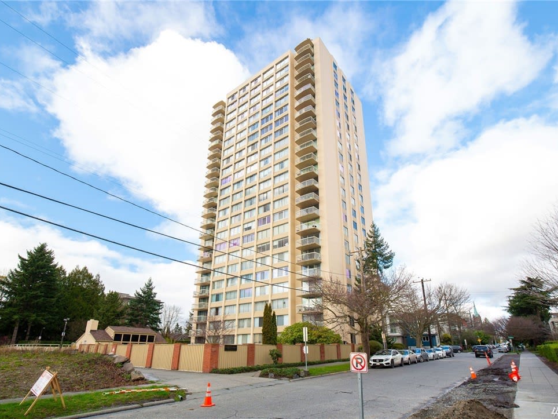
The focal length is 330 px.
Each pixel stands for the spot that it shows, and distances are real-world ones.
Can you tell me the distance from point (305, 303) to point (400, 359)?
16827 mm

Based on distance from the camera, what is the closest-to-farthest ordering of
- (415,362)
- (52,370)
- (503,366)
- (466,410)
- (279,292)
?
1. (466,410)
2. (52,370)
3. (503,366)
4. (415,362)
5. (279,292)

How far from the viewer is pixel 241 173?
196 feet

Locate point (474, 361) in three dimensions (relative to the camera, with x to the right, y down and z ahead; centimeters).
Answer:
(1994, 1545, 3352)

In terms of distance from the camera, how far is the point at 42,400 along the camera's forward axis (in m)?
10.6

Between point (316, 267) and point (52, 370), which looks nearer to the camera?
point (52, 370)

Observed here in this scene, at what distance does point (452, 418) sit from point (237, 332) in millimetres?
43129

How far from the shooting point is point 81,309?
64.9 m

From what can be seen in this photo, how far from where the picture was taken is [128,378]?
1572 centimetres

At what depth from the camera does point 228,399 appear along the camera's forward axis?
12.3m

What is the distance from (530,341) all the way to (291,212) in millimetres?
53947

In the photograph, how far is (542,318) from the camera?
186 ft

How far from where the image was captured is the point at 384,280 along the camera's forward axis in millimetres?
37946

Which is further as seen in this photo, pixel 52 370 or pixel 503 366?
pixel 503 366

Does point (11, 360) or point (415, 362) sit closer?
point (11, 360)

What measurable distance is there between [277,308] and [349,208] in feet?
64.5

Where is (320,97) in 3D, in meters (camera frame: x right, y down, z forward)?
(7.00, -18.70, 54.78)

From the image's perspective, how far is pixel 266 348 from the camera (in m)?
25.3

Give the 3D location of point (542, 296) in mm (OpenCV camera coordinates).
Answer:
(14139, 4643, 17585)

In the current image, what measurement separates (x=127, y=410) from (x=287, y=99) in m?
53.4

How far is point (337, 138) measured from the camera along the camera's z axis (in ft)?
181

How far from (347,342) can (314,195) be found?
19.9 meters

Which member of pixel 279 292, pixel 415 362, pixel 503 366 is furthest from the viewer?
pixel 279 292
